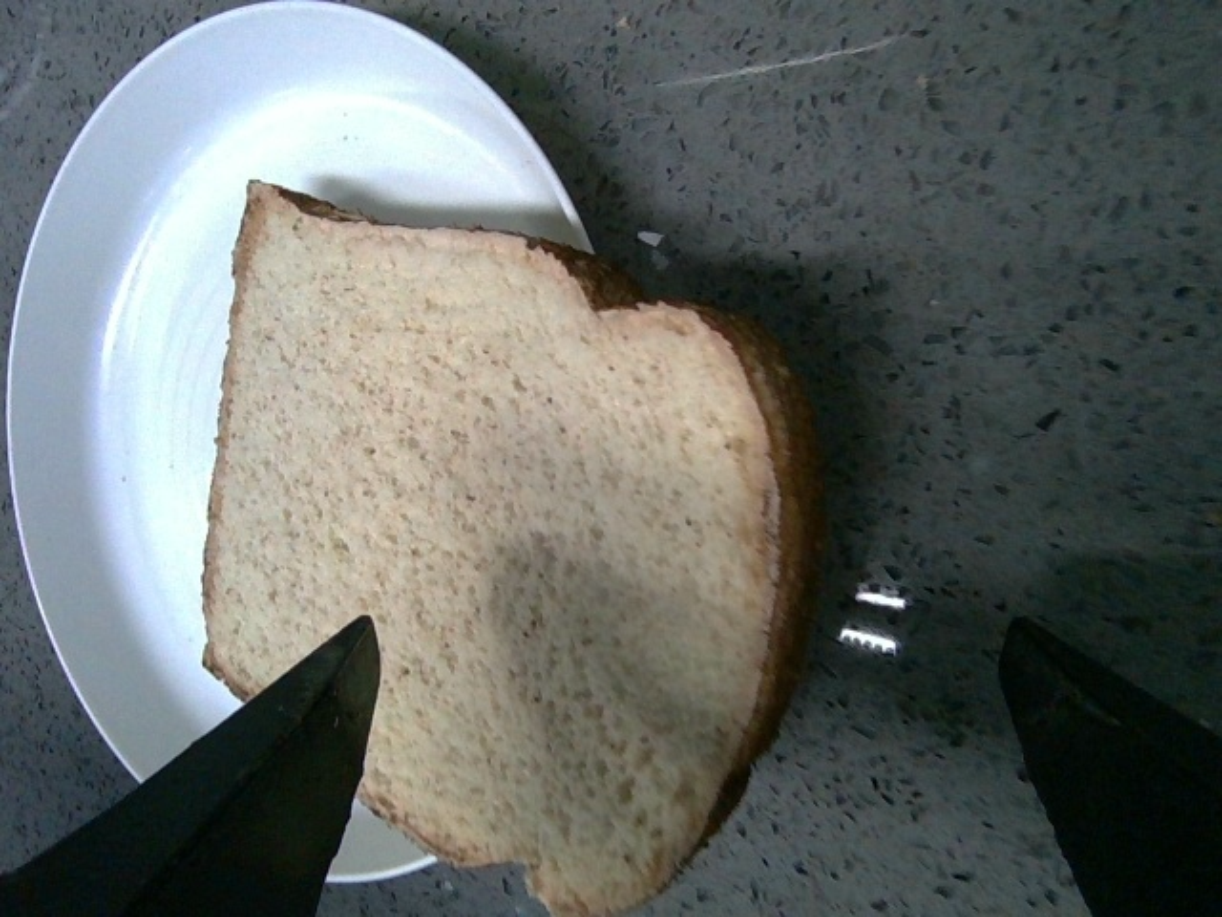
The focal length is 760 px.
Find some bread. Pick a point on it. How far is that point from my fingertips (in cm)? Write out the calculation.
Where the fingertips would meet: at (671, 638), depth ~ 10.0 cm
Bread: at (489, 453), depth ~ 12.1 cm
Ahead = object depth - fingertip depth = 12.1 - 10.0 = 2.1 cm
Right of the fingertips ~ -2.7 cm
Down from the fingertips ~ -2.5 cm
Straight-line distance = sqrt(ahead**2 + right**2 + down**2) = sqrt(2.1**2 + (-2.7)**2 + (-2.5)**2) = 4.2 cm
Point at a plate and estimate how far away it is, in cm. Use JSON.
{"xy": [325, 100], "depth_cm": 16.2}
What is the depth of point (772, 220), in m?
0.13
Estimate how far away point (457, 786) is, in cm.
12.7
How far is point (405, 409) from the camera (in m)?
0.13
